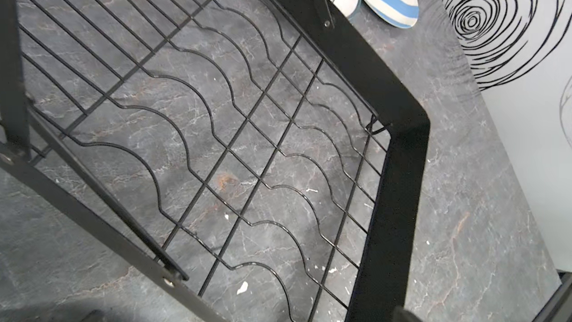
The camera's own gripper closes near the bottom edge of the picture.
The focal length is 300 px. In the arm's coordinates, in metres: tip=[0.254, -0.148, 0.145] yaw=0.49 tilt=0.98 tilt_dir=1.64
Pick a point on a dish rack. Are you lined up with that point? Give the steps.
Dish rack: pixel (93, 16)
Where the gripper would land if lowered vertically: (145, 301)
Offset right in the image ≈ -0.067 m
Offset up in the image ≈ 0.190 m
Image right, in the arm's axes = (cos(yaw), sin(yaw)) = (cos(0.49), sin(0.49)) = (0.882, 0.471)
Image up, in the arm's axes = (-sin(yaw), cos(yaw)) = (-0.471, 0.882)
Move = offset right × image right + offset up × image up = -0.067 × (0.882, 0.471) + 0.190 × (-0.471, 0.882) = (-0.149, 0.136) m
Target = tip + move = (0.254, -0.148) + (-0.149, 0.136) = (0.105, -0.012) m
Length of the move = √((-0.149)² + 0.136²) = 0.202 m
Lined up (within 0.02 m)? 0.202 ≥ 0.02, so no
